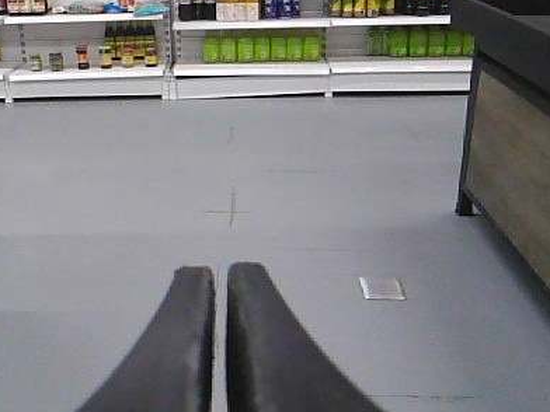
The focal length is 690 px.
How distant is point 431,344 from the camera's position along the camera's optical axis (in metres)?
1.789

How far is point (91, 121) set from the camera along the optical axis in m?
3.504

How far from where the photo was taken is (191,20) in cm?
387.1

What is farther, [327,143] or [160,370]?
[327,143]

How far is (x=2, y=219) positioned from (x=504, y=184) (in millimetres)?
1667

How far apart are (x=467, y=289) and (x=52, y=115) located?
2441mm

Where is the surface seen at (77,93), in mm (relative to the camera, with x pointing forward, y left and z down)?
(3848, 1126, -642)

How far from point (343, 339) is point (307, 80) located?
2.335 m

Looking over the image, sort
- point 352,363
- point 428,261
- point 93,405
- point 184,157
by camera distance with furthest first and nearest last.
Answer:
point 184,157
point 428,261
point 352,363
point 93,405

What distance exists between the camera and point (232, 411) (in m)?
0.104

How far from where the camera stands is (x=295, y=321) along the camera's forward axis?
0.320 ft

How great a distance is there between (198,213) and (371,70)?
70.76 inches

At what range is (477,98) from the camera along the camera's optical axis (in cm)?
222.8

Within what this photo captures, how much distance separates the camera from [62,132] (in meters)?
3.338

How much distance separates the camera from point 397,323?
1868mm

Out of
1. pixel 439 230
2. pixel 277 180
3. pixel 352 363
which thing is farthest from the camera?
pixel 277 180

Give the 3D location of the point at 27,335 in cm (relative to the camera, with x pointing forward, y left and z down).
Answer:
(177.8, 63.7, 33.4)

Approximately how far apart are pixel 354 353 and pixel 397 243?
2.029 feet

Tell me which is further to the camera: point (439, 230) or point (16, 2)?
point (16, 2)

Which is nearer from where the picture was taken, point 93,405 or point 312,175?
point 93,405

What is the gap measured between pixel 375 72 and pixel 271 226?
70.73 inches

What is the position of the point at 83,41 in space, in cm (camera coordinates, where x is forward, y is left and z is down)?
(403.9, 115.3, -99.1)

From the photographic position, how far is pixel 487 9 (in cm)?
190.4
